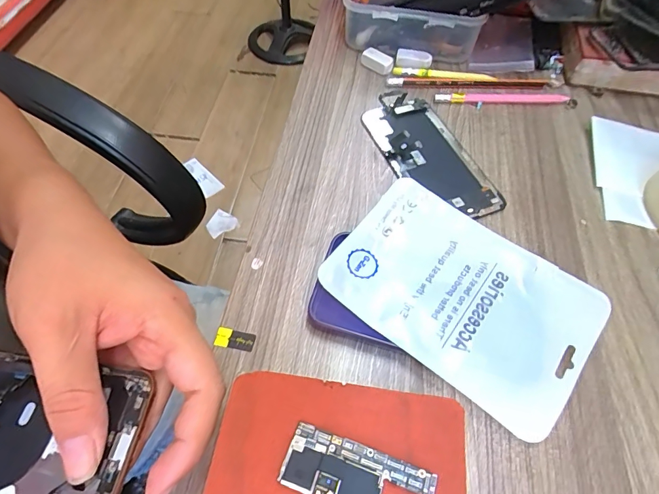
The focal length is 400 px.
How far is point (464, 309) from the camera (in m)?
0.255
